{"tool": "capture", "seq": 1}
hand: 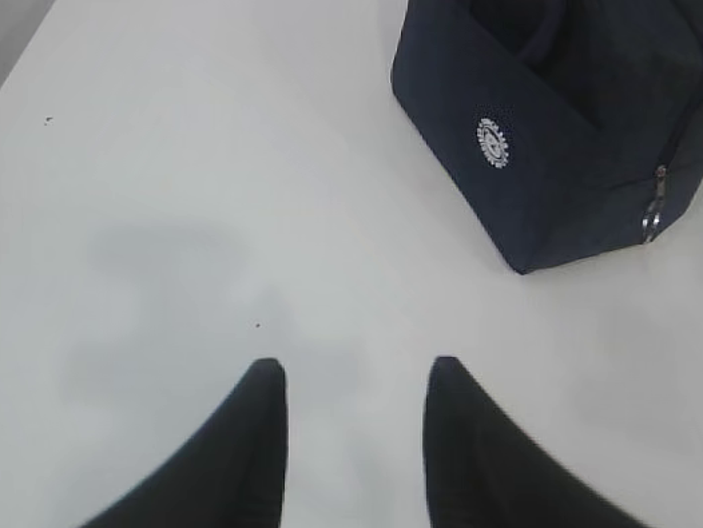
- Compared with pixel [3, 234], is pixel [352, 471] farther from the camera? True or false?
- False.
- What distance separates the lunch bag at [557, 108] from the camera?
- Roughly 31.1 cm.
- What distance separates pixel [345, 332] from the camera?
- Roughly 33.5 cm.
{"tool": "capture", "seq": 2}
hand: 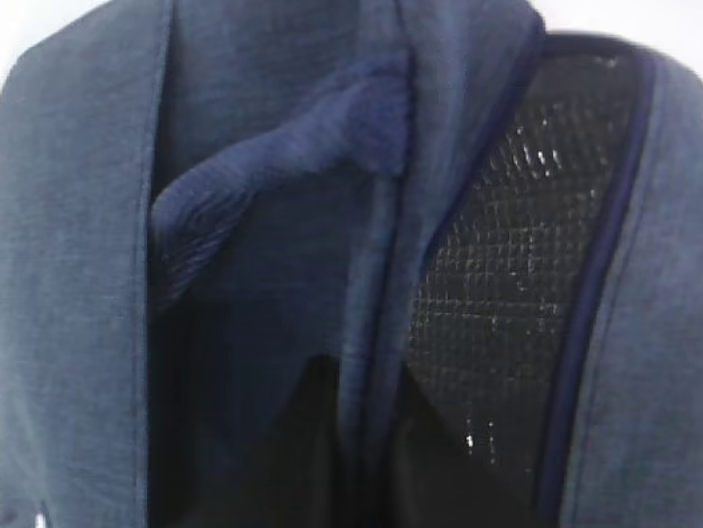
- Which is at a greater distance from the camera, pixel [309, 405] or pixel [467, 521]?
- Pixel [309, 405].
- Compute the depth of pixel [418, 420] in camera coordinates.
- Roughly 9.5 cm.
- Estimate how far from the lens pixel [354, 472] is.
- Roughly 9.0 cm.
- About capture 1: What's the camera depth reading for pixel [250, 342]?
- Roughly 32.5 cm.
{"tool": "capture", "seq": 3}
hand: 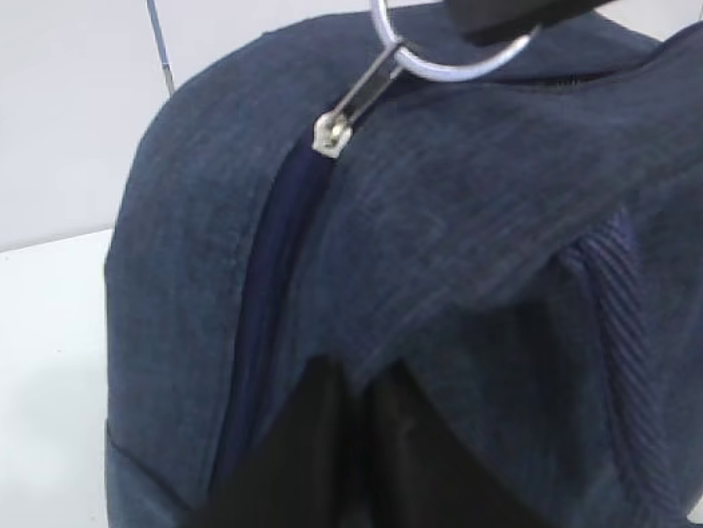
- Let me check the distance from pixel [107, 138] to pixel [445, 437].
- Roughly 37.2 cm.
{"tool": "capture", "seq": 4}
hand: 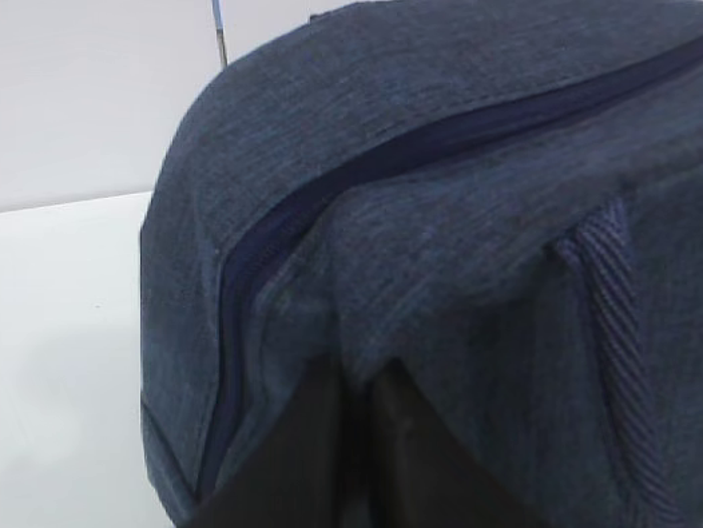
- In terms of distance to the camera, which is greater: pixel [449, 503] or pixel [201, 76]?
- Pixel [201, 76].
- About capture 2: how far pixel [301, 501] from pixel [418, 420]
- Roughly 2.5 cm.
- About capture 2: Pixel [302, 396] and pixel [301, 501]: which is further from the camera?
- Pixel [302, 396].
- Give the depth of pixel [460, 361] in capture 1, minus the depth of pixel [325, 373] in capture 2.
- 22.0 cm.
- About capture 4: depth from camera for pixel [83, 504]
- Roughly 27.1 cm.
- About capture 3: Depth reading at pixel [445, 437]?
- Roughly 9.0 cm.
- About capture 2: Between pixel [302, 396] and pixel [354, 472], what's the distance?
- Roughly 1.6 cm.
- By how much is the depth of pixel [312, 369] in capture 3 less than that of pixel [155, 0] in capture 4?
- 25.6 cm.
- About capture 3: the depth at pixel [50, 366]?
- Roughly 33.5 cm.
